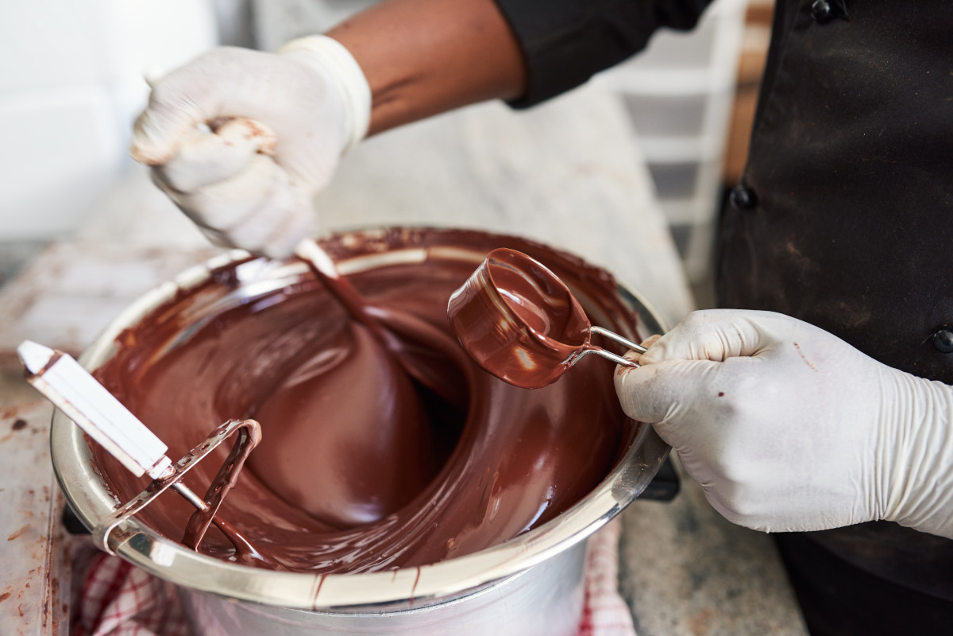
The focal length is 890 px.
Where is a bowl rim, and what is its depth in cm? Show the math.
Location: (337, 586)
Edges: (55, 471), (627, 505)
Size in the image = √((627 − 55)² + (505 − 471)²) = 573 px
True size ≈ 22.4 cm
Distance = focal length × true size / size in the image = 890 × 22.4 / 573 = 34.8 cm
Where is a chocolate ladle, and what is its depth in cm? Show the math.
Location: (525, 322)
Edges: (457, 290), (638, 364)
Size in the image = √((638 − 457)² + (364 − 290)²) = 196 px
True size ≈ 9.0 cm
Distance = focal length × true size / size in the image = 890 × 9.0 / 196 = 40.9 cm
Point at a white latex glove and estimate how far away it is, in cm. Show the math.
Location: (253, 138)
Edges: (167, 194), (360, 70)
Size in the image = √((360 − 167)² + (194 − 70)²) = 229 px
True size ≈ 12.0 cm
Distance = focal length × true size / size in the image = 890 × 12.0 / 229 = 46.6 cm
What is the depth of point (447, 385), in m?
0.517
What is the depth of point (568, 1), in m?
0.579
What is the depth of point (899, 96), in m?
0.417
